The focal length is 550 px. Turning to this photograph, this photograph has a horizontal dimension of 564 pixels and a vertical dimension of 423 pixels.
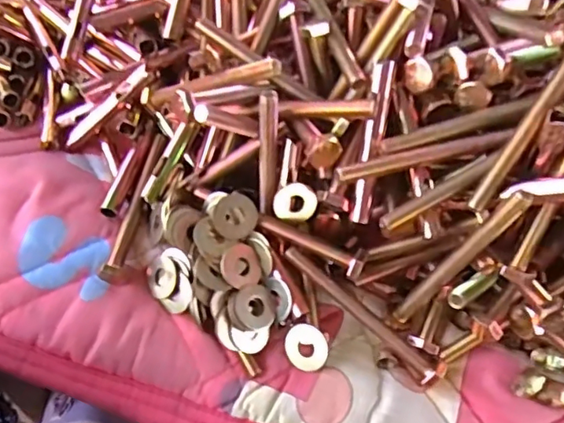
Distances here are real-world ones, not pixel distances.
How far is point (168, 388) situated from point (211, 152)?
0.467 feet

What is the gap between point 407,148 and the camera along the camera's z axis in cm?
28.4

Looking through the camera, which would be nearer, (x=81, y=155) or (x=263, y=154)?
(x=263, y=154)

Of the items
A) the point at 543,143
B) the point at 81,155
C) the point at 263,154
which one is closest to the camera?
the point at 543,143

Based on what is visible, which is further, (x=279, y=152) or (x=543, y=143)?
(x=279, y=152)

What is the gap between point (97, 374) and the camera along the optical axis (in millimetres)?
293

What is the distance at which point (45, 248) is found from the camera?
313mm

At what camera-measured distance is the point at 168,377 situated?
0.294 metres

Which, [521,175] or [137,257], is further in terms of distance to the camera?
[137,257]

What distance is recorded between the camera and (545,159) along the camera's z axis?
10.59 inches

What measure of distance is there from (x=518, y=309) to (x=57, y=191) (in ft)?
0.881

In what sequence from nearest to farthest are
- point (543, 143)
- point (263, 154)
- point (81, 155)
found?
point (543, 143), point (263, 154), point (81, 155)

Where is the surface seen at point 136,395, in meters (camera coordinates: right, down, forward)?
(-0.080, 0.101, 0.295)

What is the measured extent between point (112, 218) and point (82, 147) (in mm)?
71

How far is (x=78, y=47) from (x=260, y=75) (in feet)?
0.525

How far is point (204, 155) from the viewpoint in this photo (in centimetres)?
33.9

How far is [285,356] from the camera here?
302 millimetres

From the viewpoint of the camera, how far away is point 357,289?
1.076ft

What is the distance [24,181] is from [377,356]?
0.234 m

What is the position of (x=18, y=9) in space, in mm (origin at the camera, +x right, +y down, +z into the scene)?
(-211, -162, 426)

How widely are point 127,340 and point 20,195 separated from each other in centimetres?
11.2

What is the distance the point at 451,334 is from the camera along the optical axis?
0.319 metres

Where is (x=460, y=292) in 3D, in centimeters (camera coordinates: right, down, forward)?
(9.0, 4.1, 28.9)
